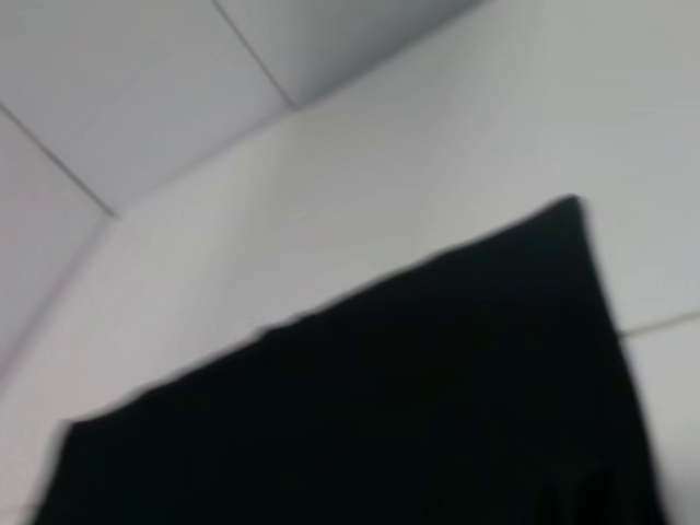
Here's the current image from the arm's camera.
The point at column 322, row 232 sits 64 cm from the camera.
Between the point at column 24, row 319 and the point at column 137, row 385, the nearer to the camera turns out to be the point at column 137, row 385.
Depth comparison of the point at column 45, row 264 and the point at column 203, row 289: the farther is the point at column 45, row 264.
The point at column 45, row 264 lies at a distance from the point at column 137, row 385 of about 50 cm.
